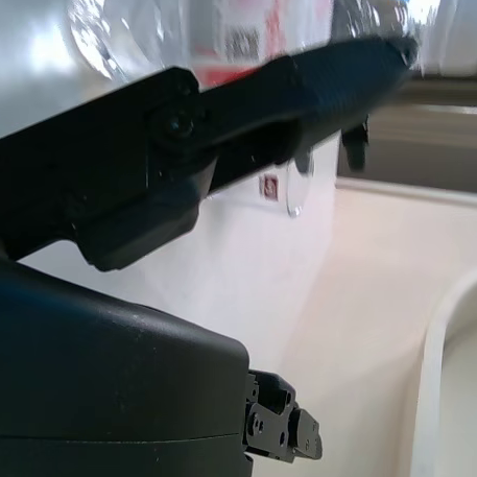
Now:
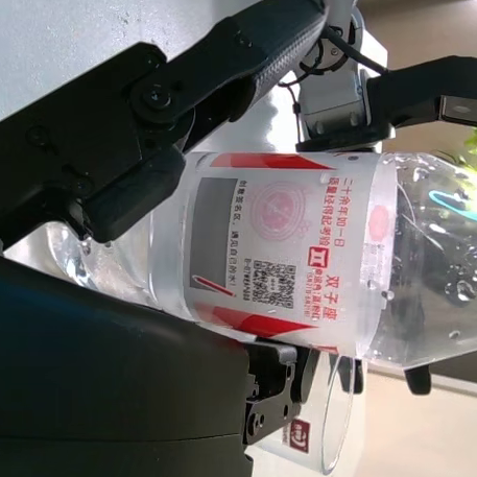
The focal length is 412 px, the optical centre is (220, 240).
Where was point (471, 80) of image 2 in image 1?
out of view
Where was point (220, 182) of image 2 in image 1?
out of view
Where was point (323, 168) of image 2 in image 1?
out of view
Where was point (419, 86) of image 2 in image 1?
out of view
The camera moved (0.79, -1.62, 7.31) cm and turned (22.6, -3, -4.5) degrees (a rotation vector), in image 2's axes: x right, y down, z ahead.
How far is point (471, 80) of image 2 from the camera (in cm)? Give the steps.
Match in image 1: out of view, so can't triangulate
Depth by eye: about 22.9 cm
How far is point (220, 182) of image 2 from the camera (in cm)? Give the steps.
Match in image 1: out of view, so can't triangulate
Depth by eye: about 10.7 cm
